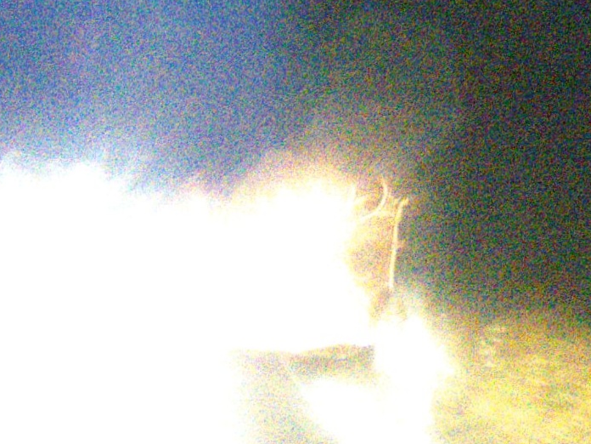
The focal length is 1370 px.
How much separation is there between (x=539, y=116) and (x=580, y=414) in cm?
838

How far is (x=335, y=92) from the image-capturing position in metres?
42.3

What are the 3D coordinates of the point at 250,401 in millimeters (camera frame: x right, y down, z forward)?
(-551, 2106, 16804)

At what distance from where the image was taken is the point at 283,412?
52.1 feet

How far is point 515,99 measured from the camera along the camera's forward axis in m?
20.8

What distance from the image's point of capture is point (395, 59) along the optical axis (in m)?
27.9

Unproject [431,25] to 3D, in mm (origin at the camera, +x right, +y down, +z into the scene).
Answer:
(2301, -3157, 23587)

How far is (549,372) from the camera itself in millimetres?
13619

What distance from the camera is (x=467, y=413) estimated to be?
14.0m

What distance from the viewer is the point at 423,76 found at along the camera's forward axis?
2613 cm

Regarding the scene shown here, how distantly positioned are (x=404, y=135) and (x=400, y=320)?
1351 centimetres

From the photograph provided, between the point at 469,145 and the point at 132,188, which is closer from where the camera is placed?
the point at 469,145

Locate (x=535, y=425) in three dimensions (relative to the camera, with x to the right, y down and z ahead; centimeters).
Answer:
(206, 168, 1194)

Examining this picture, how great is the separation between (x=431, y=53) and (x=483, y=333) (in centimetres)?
1014

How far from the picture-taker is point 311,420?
14.2 metres

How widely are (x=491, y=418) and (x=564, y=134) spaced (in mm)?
5751

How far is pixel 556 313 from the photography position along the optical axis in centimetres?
1540

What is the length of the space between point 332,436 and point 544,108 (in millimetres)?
8366

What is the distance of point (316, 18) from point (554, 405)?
2216 cm
